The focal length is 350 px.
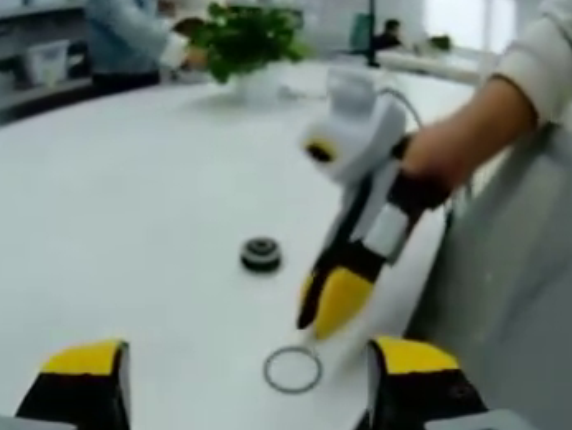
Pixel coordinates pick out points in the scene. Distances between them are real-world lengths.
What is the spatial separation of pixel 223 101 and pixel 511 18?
4903 mm

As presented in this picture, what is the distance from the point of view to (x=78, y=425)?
0.190 ft

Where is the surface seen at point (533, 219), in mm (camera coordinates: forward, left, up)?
(269, -232, -11)

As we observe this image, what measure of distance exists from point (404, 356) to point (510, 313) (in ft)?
0.664

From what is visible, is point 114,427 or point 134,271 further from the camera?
point 134,271

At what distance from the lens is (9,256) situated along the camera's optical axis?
1.073 feet

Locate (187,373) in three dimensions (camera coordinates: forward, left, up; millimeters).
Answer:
(243, 72, -124)

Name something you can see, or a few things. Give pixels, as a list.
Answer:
- ring [292,371]

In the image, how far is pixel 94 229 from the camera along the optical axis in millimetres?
396

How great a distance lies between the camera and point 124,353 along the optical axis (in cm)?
9.9

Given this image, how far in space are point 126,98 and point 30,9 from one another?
127.6 cm

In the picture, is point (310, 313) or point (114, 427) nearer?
point (114, 427)

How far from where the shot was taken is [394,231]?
0.765 ft

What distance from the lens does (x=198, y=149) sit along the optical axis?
2.151 feet

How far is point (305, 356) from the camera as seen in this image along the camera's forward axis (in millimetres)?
266

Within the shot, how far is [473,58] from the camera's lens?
410.0 centimetres

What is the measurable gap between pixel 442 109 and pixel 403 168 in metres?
0.968

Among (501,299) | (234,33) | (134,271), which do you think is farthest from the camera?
(234,33)
